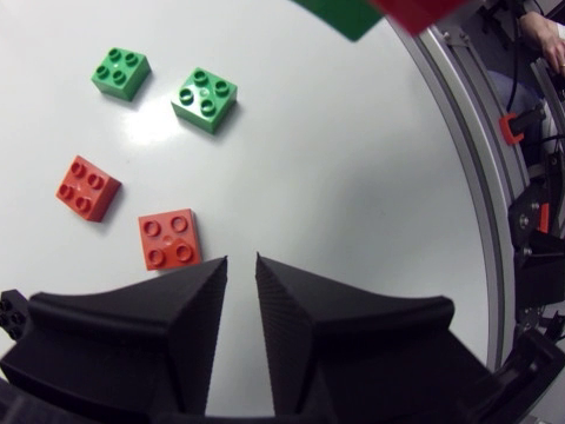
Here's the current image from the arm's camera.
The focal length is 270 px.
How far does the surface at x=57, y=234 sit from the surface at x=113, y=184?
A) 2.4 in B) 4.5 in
A
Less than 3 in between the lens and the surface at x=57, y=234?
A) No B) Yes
A
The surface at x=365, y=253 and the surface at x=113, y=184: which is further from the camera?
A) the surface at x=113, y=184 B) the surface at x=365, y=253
B
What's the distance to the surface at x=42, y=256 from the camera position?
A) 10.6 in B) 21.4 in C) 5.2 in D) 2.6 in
C
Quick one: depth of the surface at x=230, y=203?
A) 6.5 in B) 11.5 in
A
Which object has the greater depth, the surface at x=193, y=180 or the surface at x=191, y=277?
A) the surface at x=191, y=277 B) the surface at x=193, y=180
B
